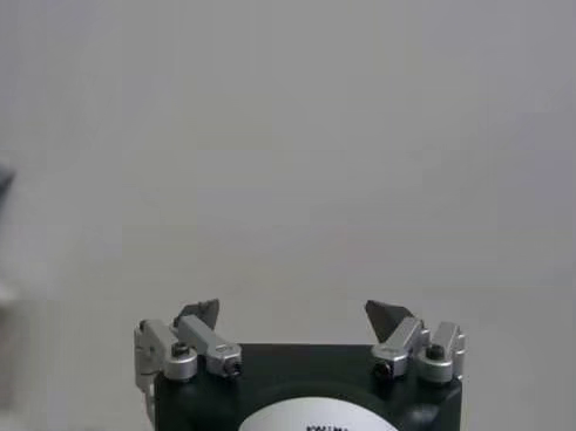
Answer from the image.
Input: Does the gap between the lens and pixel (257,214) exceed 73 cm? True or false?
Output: false
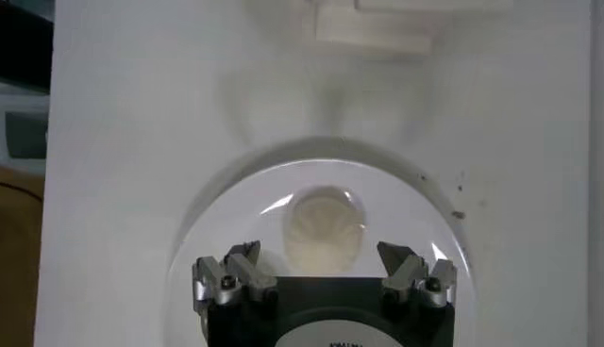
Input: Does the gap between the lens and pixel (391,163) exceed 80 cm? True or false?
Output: false
